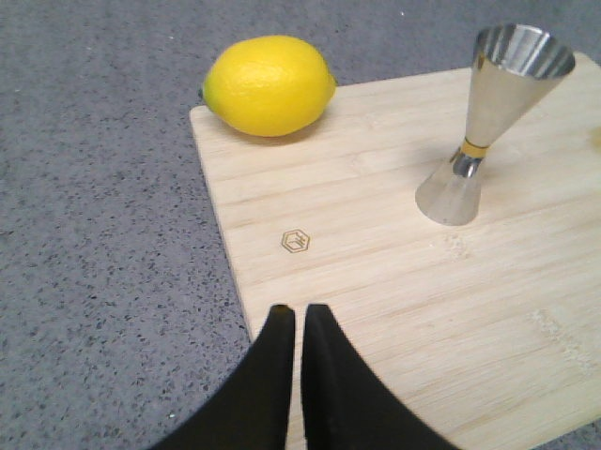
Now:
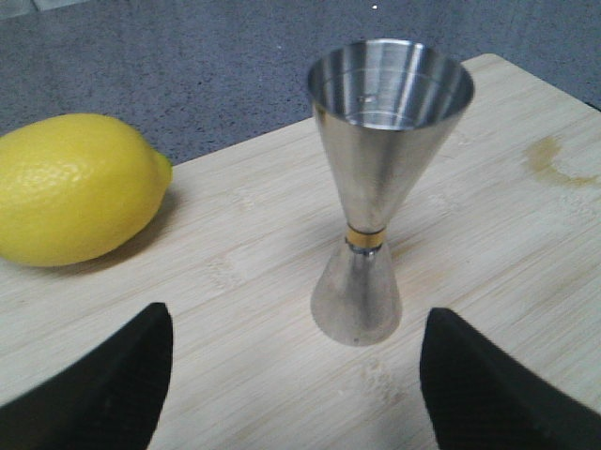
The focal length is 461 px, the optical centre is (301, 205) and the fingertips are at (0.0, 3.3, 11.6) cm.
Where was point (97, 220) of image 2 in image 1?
[293, 109]
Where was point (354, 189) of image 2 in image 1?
[483, 111]
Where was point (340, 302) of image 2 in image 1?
[442, 192]
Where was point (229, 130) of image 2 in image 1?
[358, 72]
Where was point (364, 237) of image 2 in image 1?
[474, 149]
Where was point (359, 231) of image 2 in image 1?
[472, 144]
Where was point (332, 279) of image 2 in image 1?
[440, 177]
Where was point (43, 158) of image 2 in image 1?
[274, 61]
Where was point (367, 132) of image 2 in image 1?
[507, 75]
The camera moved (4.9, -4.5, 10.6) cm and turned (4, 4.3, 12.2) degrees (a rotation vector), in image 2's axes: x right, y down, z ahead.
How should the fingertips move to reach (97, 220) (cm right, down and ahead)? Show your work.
In image 1: (293, 109)
Lens distortion: small
Corrected for the turn = (293, 109) rotated by (-4, -4.3, -12.2) degrees = (242, 149)
Disparity in x = 242 - 97 = 145 px
Pixels from centre = 242 - 301 = -59 px
Depth = (focal length · move right - pixels from centre · move ahead) / disparity = (461 · 4.9 - (-59) · 10.6) / 145 = (2258.9 - (-625.4)) / 145 = 2884.3 / 145 = 19.9 cm
Right of the camera = (x - centre x) · depth / focal length = (97 - 301) · 19.9 / 461 = -8.8 cm
Down from the camera = (y - centre y) · depth / focal length = (220 - 205) · 19.9 / 461 = 0.6 cm
From the fingertips = (right, down, depth) - fingertips = (-8.8, 0.6, 19.9) - (0.0, 3.3, 11.6) = (-8.8, -2.7, 8.3) cm
Would the fingertips close on that exact spot? no
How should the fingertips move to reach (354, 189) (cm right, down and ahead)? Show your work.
In image 1: (483, 111)
Lens distortion: small
Corrected for the turn = (483, 111) rotated by (-4, -4.3, -12.2) degrees = (423, 115)
Disparity in y = 115 - 189 = -74 px
Pixels from centre = 115 - 205 = -90 px
Depth = (focal length · move down - pixels from centre · move ahead) / disparity = (461 · (-4.5) - (-90) · 10.6) / (-74) = (-2074.5 - (-954)) / (-74) = -1120.5 / (-74) = 15.1 cm
Right of the camera = (x - centre x) · depth / focal length = (354 - 301) · 15.1 / 461 = 1.7 cm
Down from the camera = (y - centre y) · depth / focal length = (189 - 205) · 15.1 / 461 = -0.5 cm
From the fingertips = (right, down, depth) - fingertips = (1.7, -0.5, 15.1) - (0.0, 3.3, 11.6) = (1.7, -3.8, 3.5) cm
Would the fingertips close on that exact spot? no
